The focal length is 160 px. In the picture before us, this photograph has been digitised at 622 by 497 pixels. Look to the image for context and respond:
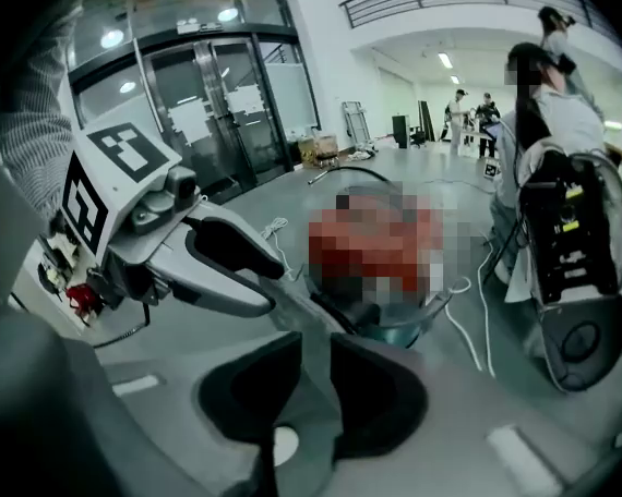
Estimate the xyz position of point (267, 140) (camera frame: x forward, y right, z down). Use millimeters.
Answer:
(2359, -703, -1761)

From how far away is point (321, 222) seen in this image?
28.9cm

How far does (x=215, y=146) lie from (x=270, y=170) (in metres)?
0.944

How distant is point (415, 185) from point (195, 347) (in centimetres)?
198.1

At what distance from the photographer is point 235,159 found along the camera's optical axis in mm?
2162

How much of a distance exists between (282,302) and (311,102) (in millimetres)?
3747

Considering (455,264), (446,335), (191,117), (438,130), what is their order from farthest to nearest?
(438,130), (191,117), (455,264), (446,335)

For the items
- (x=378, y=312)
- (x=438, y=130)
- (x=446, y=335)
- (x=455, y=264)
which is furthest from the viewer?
(x=438, y=130)

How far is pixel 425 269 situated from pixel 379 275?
0.069 m

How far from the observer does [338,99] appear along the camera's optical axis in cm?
258.8

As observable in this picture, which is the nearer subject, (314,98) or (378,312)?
(378,312)

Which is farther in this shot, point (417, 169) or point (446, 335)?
point (417, 169)

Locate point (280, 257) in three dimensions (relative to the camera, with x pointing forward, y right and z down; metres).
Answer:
(0.919, -0.170, 0.052)

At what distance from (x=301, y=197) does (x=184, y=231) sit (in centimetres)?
159.9

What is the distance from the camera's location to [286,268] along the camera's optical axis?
834mm

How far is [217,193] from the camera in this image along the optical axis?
2162mm

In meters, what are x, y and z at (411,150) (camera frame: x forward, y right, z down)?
(2.916, 2.161, -2.118)

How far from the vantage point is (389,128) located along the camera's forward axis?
12.371 feet

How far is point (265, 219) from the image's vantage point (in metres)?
1.396

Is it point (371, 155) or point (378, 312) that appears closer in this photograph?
point (378, 312)

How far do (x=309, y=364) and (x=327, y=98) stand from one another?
3739mm

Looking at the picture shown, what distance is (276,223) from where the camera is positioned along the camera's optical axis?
1.236 m

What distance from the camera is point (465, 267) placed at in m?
0.586
